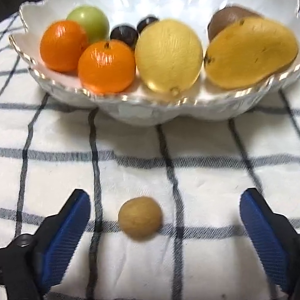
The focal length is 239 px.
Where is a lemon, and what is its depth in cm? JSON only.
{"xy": [169, 60], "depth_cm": 16.3}
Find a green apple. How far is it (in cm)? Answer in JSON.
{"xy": [89, 19], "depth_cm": 20.0}
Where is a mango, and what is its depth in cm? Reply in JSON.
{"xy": [249, 52], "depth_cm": 15.9}
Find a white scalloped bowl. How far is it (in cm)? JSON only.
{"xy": [161, 113], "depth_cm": 13.1}
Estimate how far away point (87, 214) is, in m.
0.107
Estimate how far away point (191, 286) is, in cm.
11.8
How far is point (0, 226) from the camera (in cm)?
13.3
